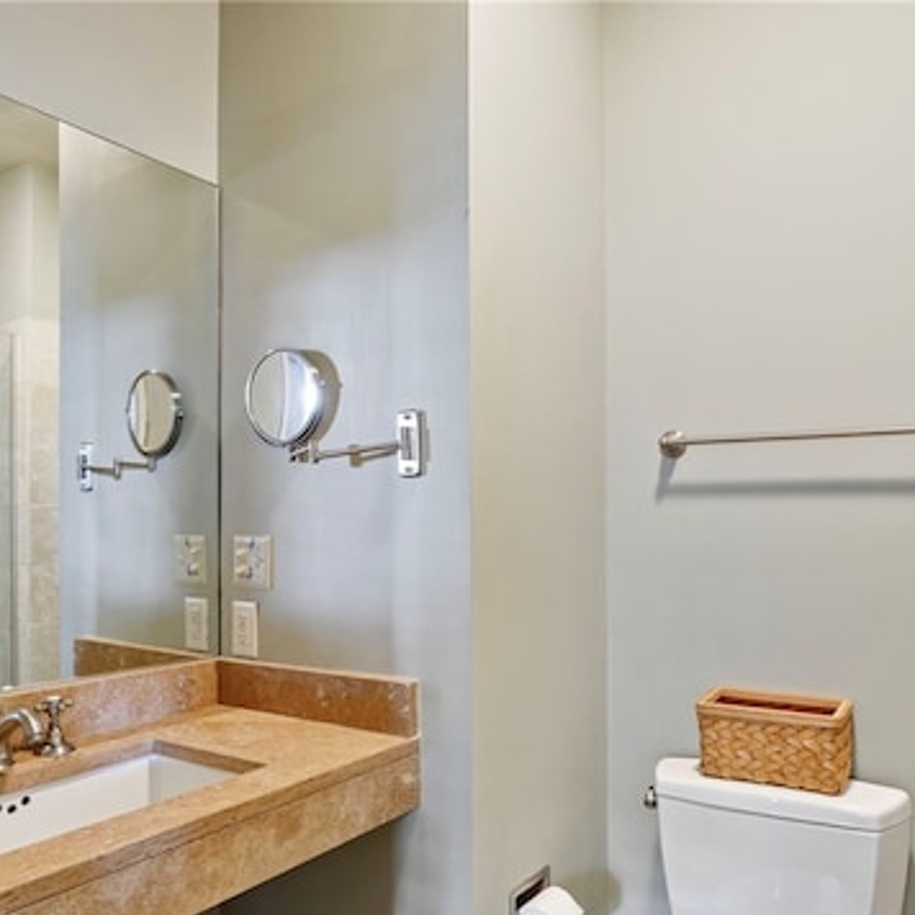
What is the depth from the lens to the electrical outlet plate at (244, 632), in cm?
173.2
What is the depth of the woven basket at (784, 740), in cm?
153.1
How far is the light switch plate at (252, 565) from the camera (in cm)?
171.4
